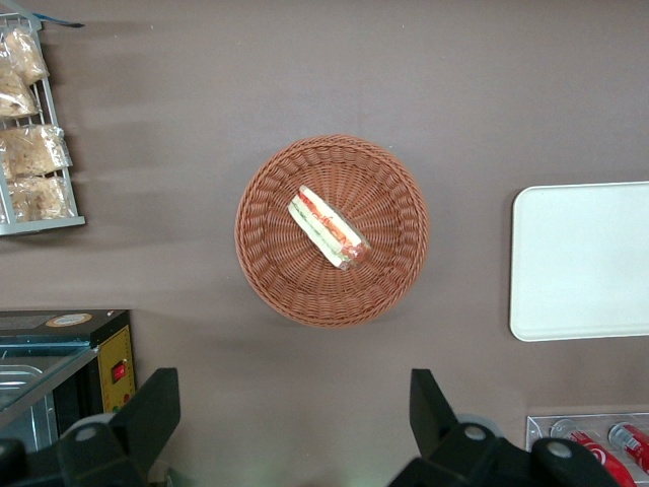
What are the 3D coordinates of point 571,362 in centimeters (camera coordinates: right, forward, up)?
(41.4, 66.3, -19.3)

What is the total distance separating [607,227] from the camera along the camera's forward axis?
0.626 meters

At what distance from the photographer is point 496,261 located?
63.5 centimetres

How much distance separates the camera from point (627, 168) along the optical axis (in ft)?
2.012

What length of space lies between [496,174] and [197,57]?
0.487 meters

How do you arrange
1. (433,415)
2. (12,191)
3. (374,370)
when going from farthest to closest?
(374,370) > (12,191) > (433,415)

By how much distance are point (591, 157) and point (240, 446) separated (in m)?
0.744

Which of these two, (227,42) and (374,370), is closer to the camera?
(227,42)

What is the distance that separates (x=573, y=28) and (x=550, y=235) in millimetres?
310

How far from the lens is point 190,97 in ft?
1.924

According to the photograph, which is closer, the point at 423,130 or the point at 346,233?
the point at 346,233

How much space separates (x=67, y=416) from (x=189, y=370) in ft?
0.587

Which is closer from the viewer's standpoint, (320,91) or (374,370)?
(320,91)

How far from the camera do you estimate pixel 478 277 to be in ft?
2.097

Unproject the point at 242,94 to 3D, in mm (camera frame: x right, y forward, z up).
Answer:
(-127, 588, 231)

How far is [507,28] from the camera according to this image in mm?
580

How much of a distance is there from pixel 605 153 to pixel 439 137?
26.3 centimetres

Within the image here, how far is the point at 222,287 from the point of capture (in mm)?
635

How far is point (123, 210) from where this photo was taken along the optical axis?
612mm

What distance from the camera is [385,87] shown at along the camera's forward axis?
59.1 cm

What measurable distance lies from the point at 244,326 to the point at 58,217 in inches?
12.51

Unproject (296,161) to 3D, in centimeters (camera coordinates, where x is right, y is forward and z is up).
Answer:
(-4.5, 57.2, 12.6)

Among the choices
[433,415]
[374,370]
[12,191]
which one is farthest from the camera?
[374,370]
